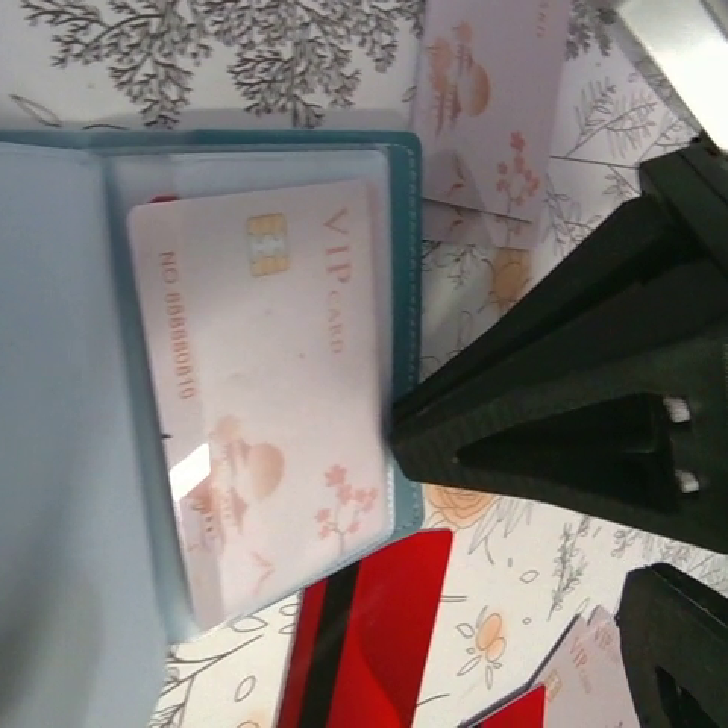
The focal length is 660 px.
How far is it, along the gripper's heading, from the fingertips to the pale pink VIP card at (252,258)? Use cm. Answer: 5.1 cm
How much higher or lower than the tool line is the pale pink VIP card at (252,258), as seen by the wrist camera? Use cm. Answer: Up by 3.6 cm
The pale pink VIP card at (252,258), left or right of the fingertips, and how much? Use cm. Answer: Left by 2.1 cm
